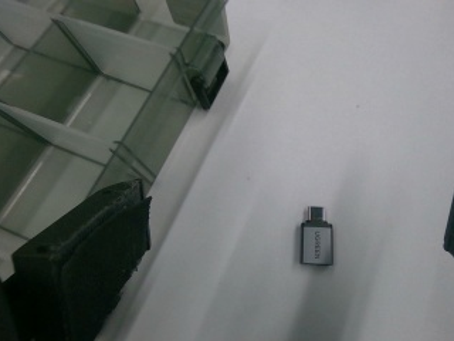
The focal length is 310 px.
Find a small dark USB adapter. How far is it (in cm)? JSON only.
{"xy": [317, 228], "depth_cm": 14.1}
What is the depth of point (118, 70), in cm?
16.6
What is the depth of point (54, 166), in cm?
15.8
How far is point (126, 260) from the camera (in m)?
0.076
